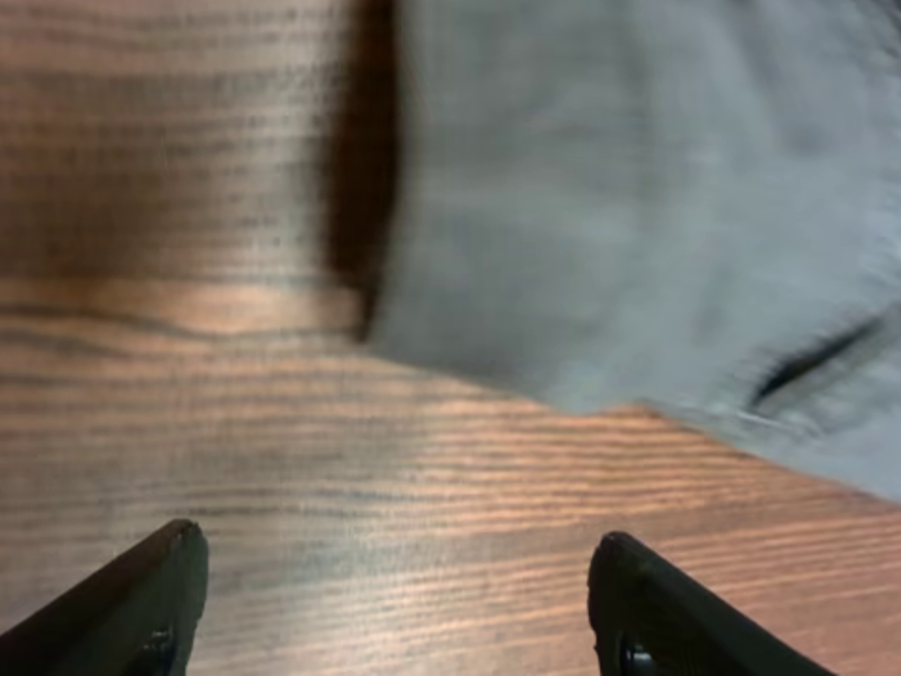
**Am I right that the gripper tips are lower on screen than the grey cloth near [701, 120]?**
Yes

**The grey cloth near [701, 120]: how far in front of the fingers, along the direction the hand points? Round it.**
9 centimetres

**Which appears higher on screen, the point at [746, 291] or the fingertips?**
The point at [746, 291]

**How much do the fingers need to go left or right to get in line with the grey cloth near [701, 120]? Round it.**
Right: 8 centimetres

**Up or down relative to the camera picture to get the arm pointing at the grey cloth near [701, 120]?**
Up

